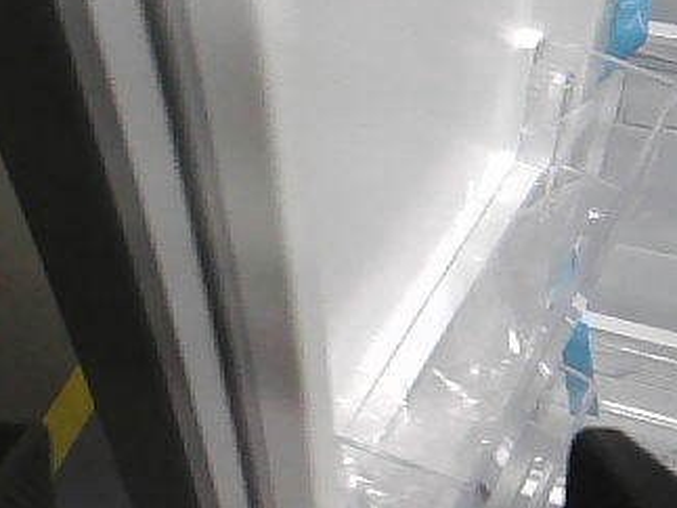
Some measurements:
### From the camera, how far is the surface at (24, 456)?
[a] 22.4 cm
[b] 10.9 cm
[b]

### Tell me the distance from the viewpoint to the surface at (539, 43).
[a] 552.5 cm
[b] 256.3 cm
[c] 55.2 cm
[d] 118.9 cm
[c]

### How far away does the surface at (359, 374) sit from the point where this was shot?
[a] 153.8 cm
[b] 101.3 cm
[c] 43.9 cm
[d] 66.7 cm
[c]

### The surface at (476, 99) vs the surface at (581, 101): is the first one nearer the camera?
[a] Yes
[b] No
[a]

### I need the actual distance from the surface at (439, 1) to the surface at (581, 101), not the on-screen one.
[a] 9.2 cm
[b] 20.1 cm
[b]

### delta depth the surface at (548, 19) vs the surface at (439, 1)?
[a] 13.9 cm
[b] 20.3 cm
[a]

